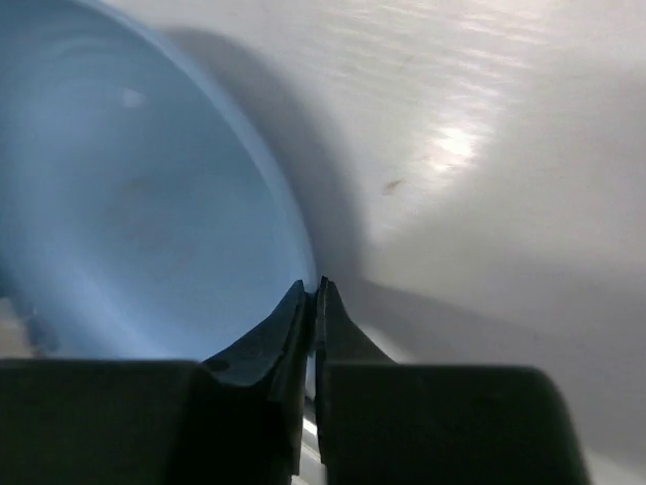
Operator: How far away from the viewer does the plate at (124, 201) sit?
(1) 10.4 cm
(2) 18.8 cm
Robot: 2
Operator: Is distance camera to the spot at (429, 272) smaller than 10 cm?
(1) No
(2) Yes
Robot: 1
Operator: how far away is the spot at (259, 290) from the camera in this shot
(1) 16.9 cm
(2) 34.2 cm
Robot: 1
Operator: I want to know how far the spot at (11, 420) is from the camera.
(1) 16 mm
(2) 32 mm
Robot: 2
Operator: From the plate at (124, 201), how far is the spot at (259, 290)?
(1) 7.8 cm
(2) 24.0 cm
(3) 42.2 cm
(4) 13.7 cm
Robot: 1
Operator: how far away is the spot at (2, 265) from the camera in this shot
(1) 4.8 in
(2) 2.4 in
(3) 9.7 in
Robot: 3
